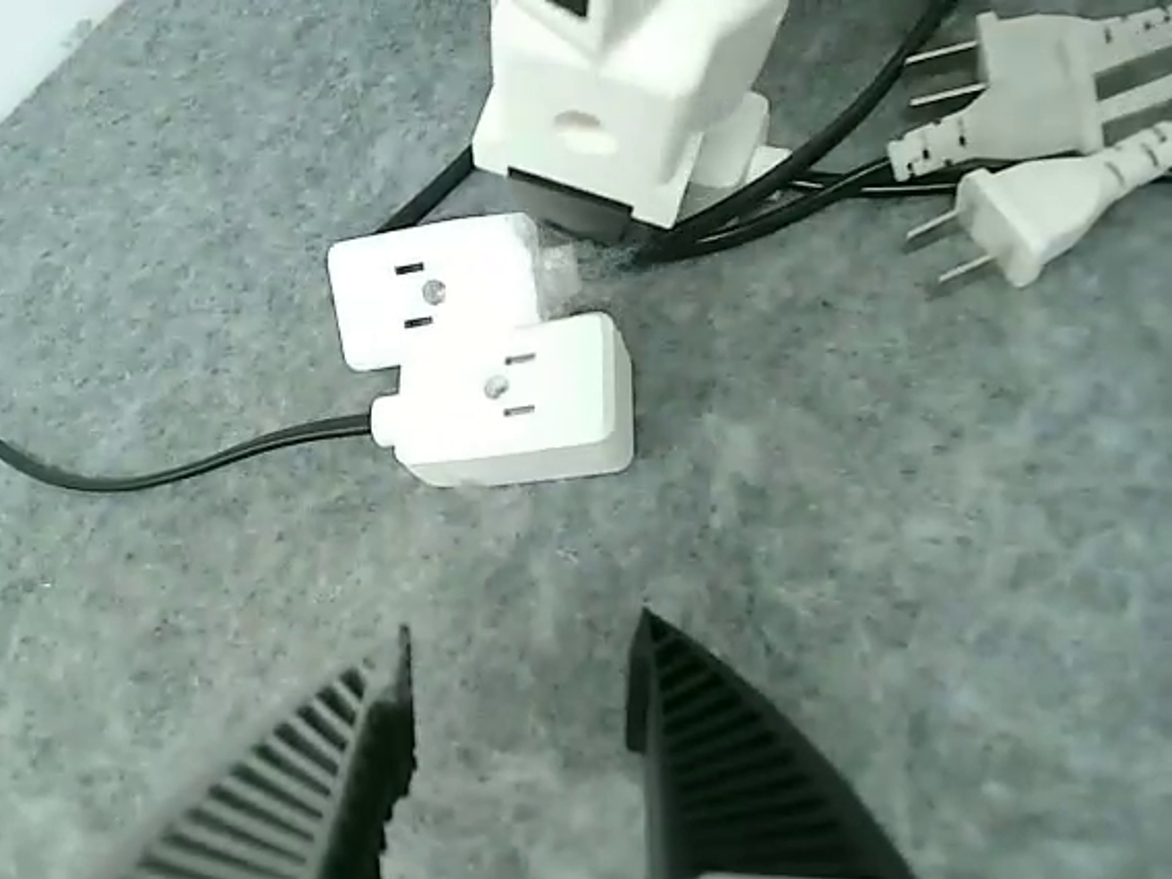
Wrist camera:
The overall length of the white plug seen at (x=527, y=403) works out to 0.06 m.
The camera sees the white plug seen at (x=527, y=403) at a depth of 0.19 m.
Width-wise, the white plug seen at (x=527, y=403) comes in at 0.03 m.
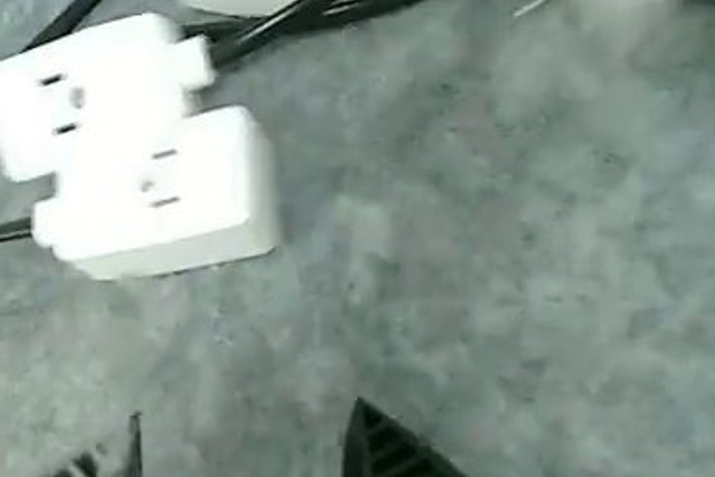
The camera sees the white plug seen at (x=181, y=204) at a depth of 0.19 m.
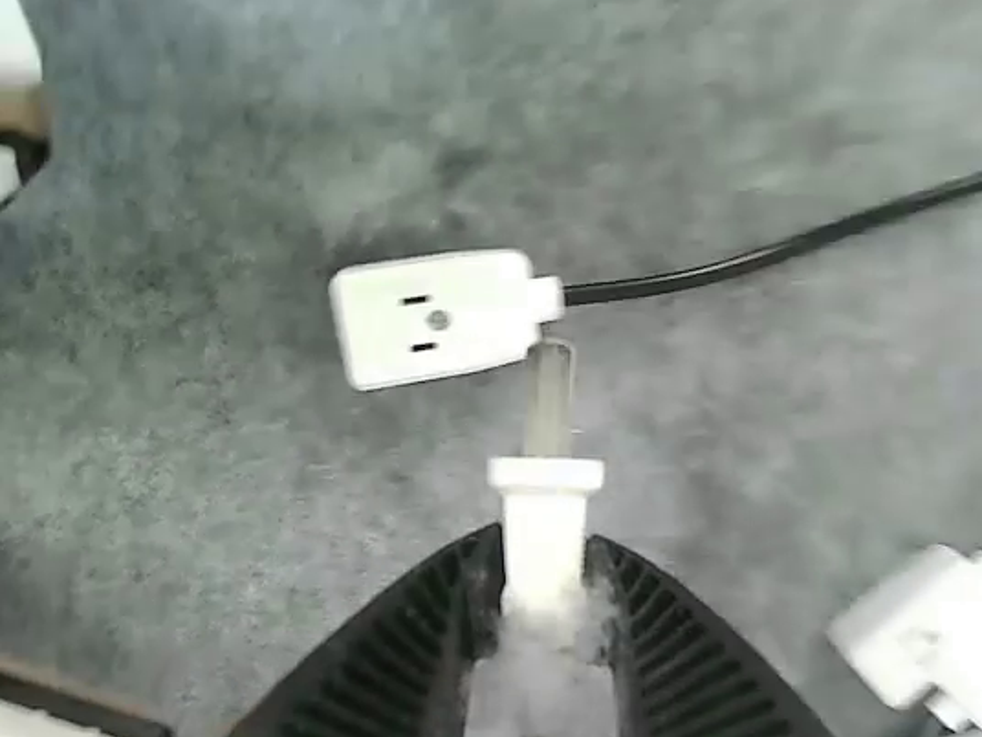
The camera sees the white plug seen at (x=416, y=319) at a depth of 0.20 m.
